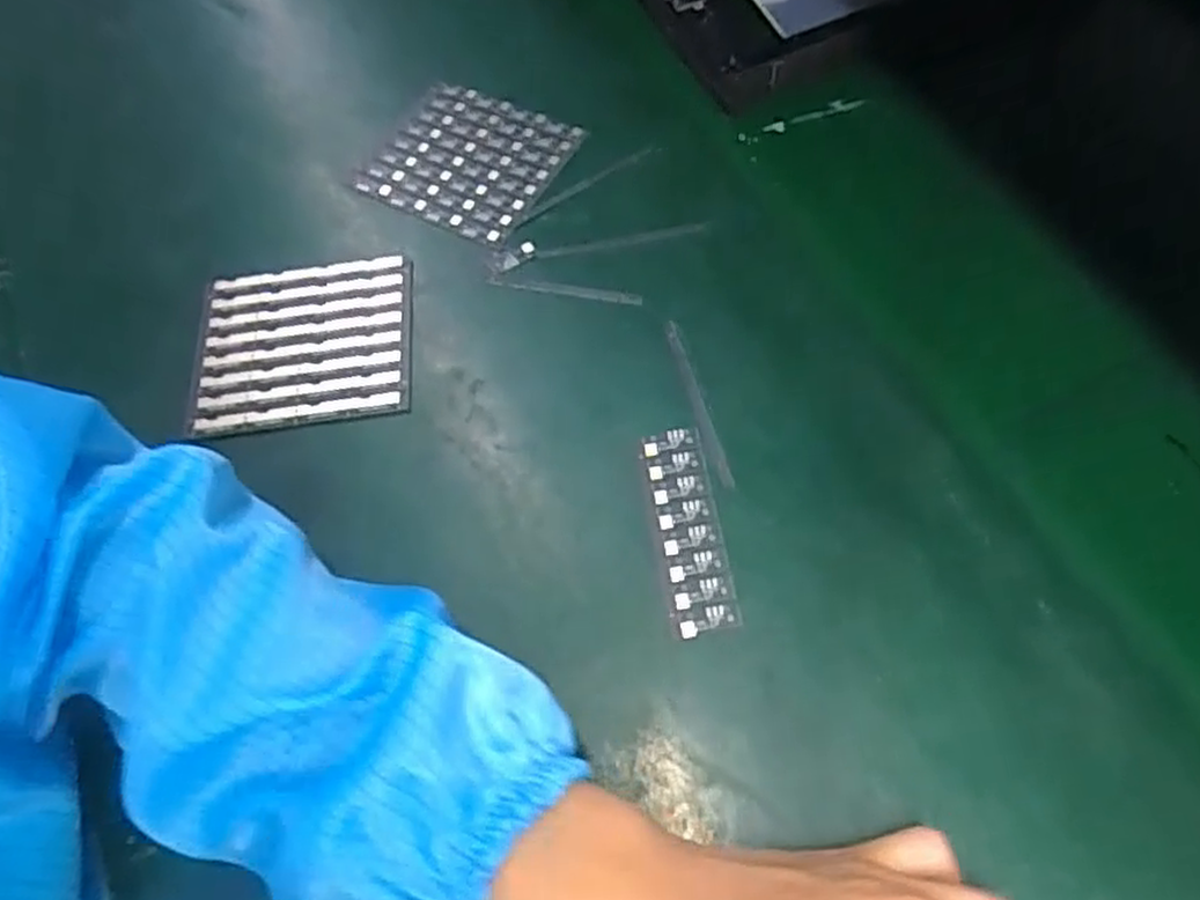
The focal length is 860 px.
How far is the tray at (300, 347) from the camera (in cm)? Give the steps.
Edges: (197, 361), (412, 331)
True size ~ 11.1 cm
Size in the image = sqrt((412 - 197)**2 + (361 - 331)**2) = 217 px
Depth = focal length * true size / size in the image = 860 * 11.1 / 217 = 44.0 cm
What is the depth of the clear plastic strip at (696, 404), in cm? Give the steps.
Edges: (667, 321), (728, 490)
True size ~ 8.5 cm
Size in the image = sqrt((728 - 667)**2 + (490 - 321)**2) = 180 px
Depth = focal length * true size / size in the image = 860 * 8.5 / 180 = 40.6 cm
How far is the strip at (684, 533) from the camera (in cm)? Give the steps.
Edges: (667, 429), (708, 632)
True size ~ 9.1 cm
Size in the image = sqrt((708 - 667)**2 + (632 - 429)**2) = 207 px
Depth = focal length * true size / size in the image = 860 * 9.1 / 207 = 37.8 cm
